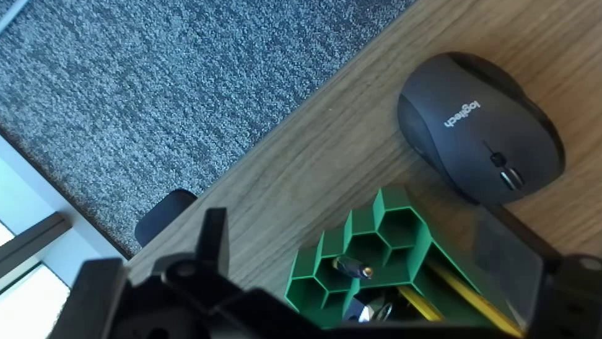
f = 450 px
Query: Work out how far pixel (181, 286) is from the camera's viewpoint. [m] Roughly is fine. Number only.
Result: 0.11
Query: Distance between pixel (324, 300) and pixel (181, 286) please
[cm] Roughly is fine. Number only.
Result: 21
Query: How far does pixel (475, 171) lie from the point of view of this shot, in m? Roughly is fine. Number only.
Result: 0.27
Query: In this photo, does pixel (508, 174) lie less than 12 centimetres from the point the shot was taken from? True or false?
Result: False
